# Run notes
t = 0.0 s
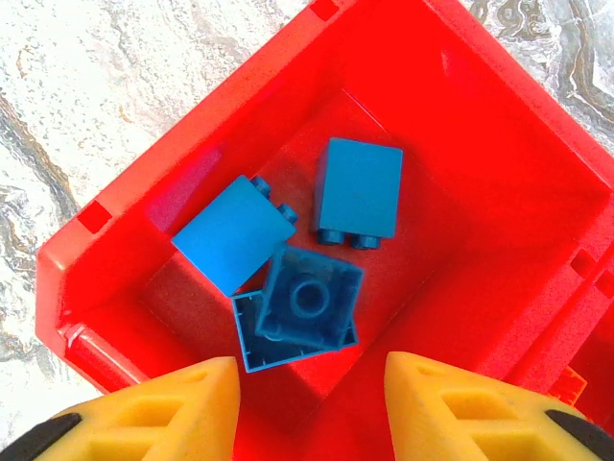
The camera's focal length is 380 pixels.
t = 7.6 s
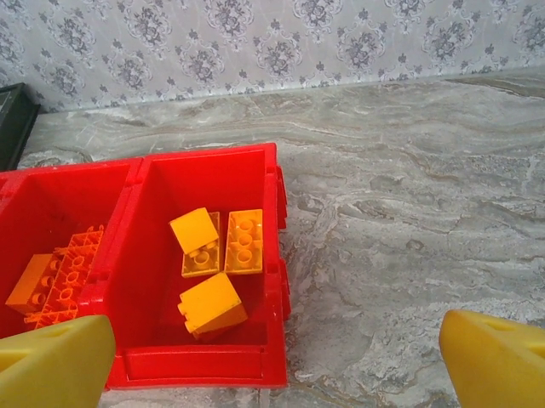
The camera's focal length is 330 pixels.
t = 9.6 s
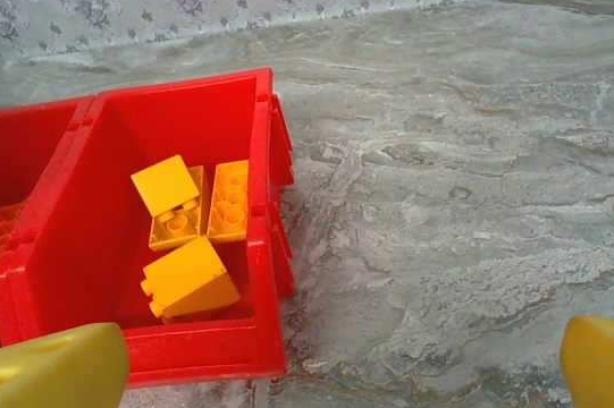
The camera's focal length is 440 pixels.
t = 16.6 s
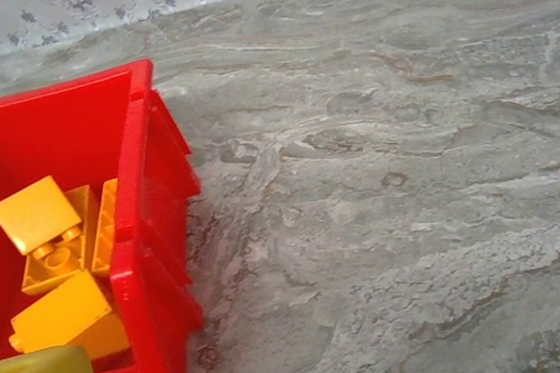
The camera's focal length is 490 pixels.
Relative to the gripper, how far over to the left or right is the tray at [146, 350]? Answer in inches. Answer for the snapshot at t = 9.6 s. left by 3.6
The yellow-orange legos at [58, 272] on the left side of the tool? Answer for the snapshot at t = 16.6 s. yes
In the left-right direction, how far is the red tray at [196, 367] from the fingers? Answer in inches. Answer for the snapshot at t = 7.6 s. left by 2.0
